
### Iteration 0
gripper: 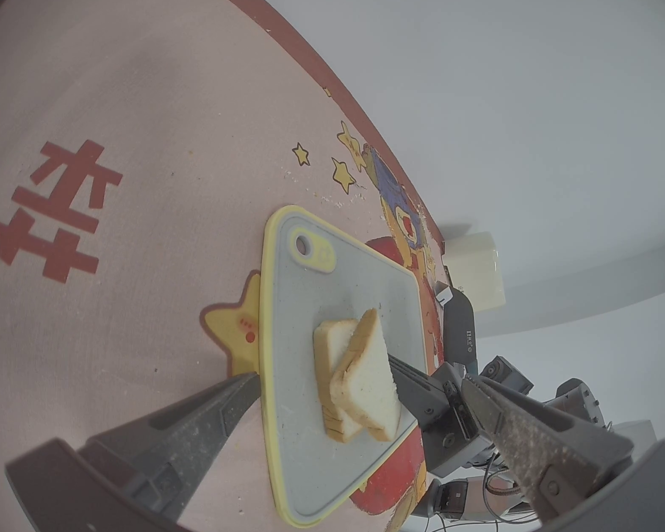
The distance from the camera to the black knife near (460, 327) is 0.391 metres.
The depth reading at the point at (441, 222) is 0.634 metres.
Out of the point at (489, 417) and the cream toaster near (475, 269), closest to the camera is the point at (489, 417).

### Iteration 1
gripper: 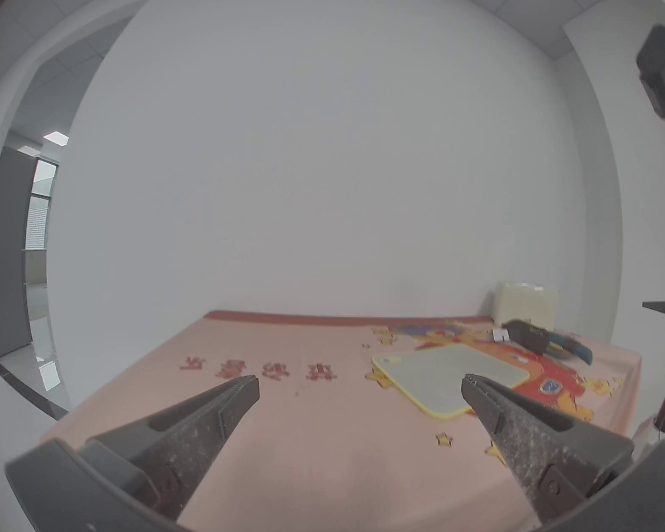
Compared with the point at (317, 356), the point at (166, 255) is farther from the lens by 0.193 metres.
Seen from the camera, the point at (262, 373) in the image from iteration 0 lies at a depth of 0.101 metres.
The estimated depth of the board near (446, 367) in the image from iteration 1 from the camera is 0.343 metres.
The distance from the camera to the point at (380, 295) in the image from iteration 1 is 0.741 metres.
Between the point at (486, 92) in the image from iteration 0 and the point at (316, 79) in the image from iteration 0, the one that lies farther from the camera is the point at (486, 92) in the image from iteration 0.
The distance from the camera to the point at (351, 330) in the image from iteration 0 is 0.146 metres.
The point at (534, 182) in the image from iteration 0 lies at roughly 0.423 metres from the camera.
